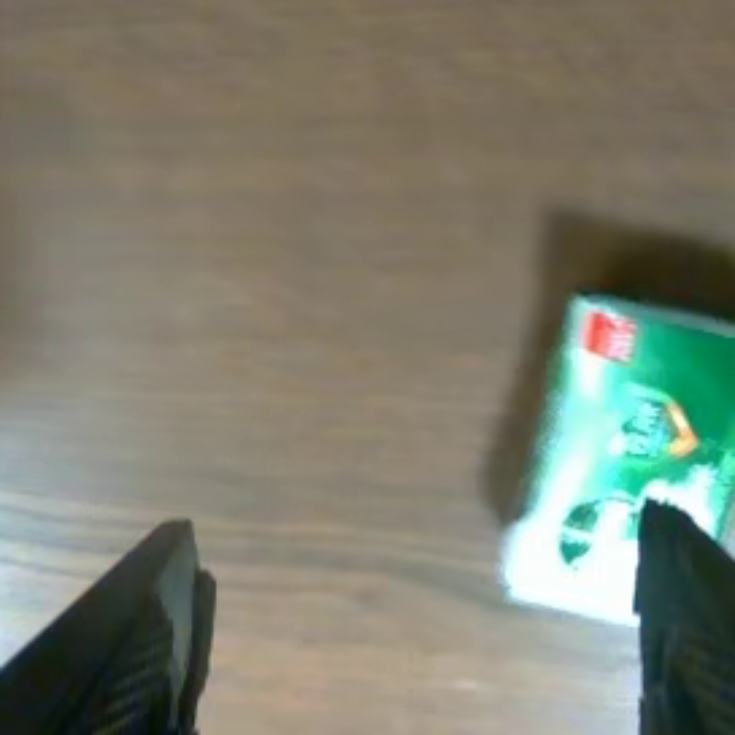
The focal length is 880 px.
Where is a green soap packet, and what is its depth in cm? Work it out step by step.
Location: (668, 374)
Opposite edges: (605, 618), (685, 312)
Span in pixels = sqrt((685 - 605)**2 + (618 - 312)**2) = 316 px
Actual span ~ 8.2 cm
Distance = focal length * actual span / span in pixels = 880 * 8.2 / 316 = 22.8 cm
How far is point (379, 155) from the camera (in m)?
0.26
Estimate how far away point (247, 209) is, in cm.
27.0
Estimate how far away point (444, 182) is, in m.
0.26
